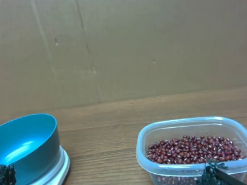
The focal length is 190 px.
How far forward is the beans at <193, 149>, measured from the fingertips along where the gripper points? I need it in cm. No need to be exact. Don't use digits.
Seventeen centimetres

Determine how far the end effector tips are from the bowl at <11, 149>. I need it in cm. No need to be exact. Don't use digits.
Thirty-eight centimetres

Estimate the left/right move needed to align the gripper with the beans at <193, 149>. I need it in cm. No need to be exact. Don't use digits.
Thirteen centimetres to the right

